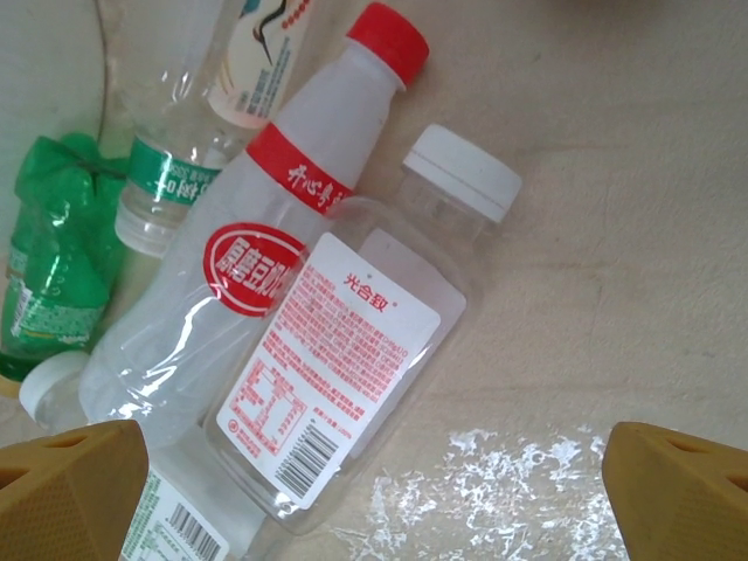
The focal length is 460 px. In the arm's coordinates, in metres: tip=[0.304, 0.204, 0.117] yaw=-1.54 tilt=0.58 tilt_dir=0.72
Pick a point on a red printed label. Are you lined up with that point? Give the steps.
Red printed label: at (250, 257)
Where the gripper would land: (473, 353)
Error right in the image ≈ -0.073 m
Error up in the image ≈ 0.039 m
Image right, in the arm's axes = (cos(yaw), sin(yaw)) = (cos(-1.54), sin(-1.54)) = (0.031, -1.000)
Image up, in the arm's axes = (-sin(yaw), cos(yaw)) = (1.000, 0.031)
Move = error right × image right + error up × image up = -0.073 × (0.031, -1.000) + 0.039 × (1.000, 0.031) = (0.037, 0.074) m
New position = tip + move = (0.304, 0.204) + (0.037, 0.074) = (0.341, 0.278) m
Distance to move = √(0.037² + 0.074²) = 0.083 m
Lined up (within 0.02 m)? 0.083 ≥ 0.02, so no
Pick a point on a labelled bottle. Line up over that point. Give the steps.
Labelled bottle: at (161, 362)
Where the gripper would land: (473, 353)
Error right in the image ≈ -0.117 m
Error up in the image ≈ -0.003 m
Image right, in the arm's axes = (cos(yaw), sin(yaw)) = (cos(-1.54), sin(-1.54)) = (0.031, -1.000)
Image up, in the arm's axes = (-sin(yaw), cos(yaw)) = (1.000, 0.031)
Move = error right × image right + error up × image up = -0.117 × (0.031, -1.000) + (-0.003) × (1.000, 0.031) = (-0.007, 0.117) m
New position = tip + move = (0.304, 0.204) + (-0.007, 0.117) = (0.297, 0.321) m
Distance to move = √((-0.007)² + 0.117²) = 0.117 m
Lined up to begin with (within 0.02 m)? 0.117 ≥ 0.02, so no
